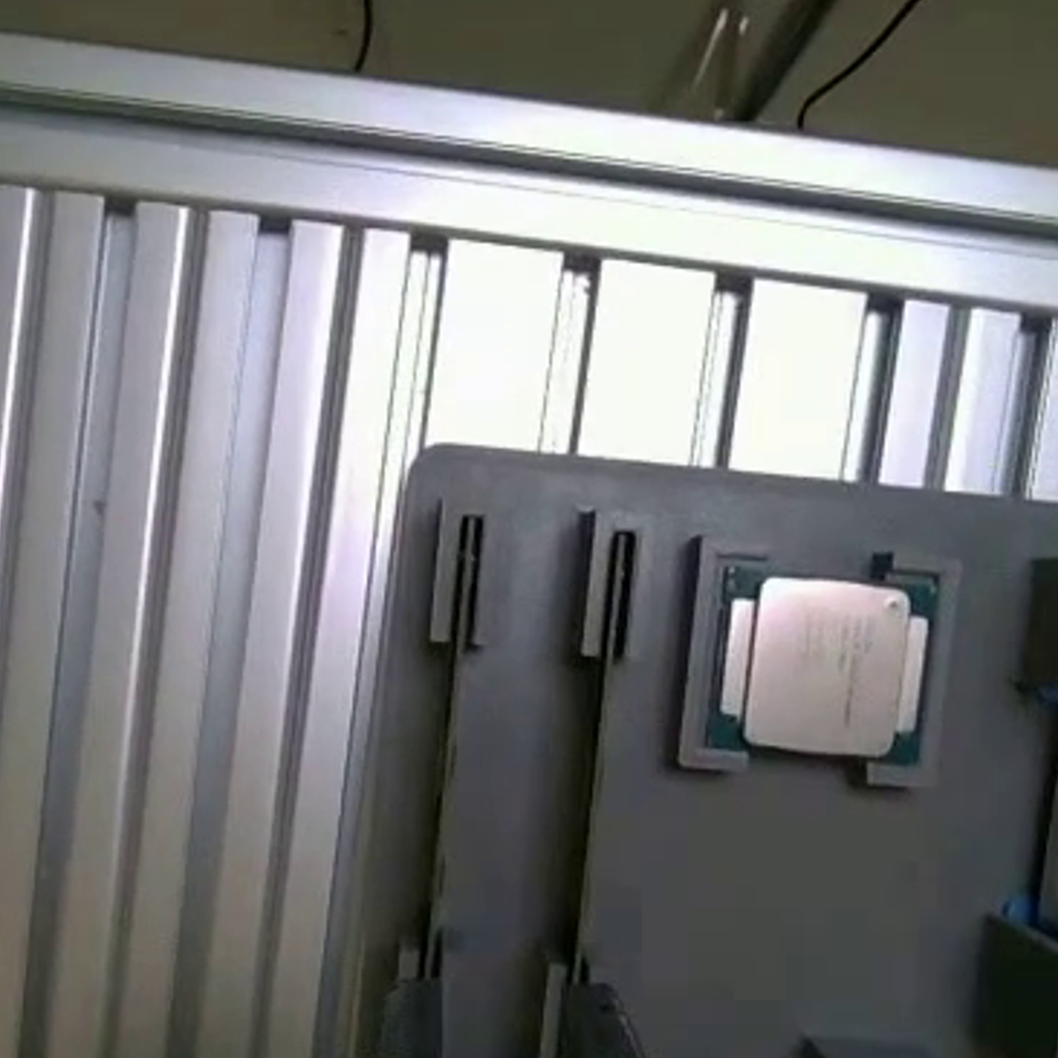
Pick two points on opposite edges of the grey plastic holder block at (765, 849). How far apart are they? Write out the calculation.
Actual size ~ 17.6 cm
Edges: (360, 810), (1034, 875)
Size in the image = sqrt((1034 - 360)**2 + (875 - 810)**2) = 677 px
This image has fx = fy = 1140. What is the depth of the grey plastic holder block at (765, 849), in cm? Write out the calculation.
Distance = focal length * actual size / size in the image = 1140 * 17.6 / 677 = 29.6 cm
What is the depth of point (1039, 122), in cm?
111.9
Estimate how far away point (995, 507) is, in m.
0.288
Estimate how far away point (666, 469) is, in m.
0.287
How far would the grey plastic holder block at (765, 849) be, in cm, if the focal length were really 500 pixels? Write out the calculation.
Distance = focal length * actual size / size in the image = 500 * 17.6 / 677 = 13.0 cm
